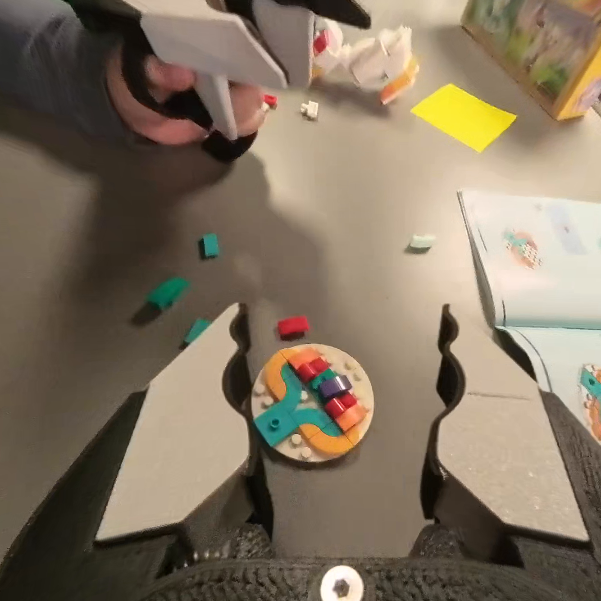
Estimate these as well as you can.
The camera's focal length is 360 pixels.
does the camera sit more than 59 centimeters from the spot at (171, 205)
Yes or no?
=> No.
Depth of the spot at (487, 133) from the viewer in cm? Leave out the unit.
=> 33.8
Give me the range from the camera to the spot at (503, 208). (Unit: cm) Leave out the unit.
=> 28.1
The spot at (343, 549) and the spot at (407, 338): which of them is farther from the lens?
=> spot at (407, 338)
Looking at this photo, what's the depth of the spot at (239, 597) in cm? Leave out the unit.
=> 4.7
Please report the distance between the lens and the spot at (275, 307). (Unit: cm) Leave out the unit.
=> 22.2
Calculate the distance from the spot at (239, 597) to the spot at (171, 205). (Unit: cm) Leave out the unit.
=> 25.2
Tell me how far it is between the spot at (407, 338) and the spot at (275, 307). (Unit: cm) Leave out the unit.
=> 8.2
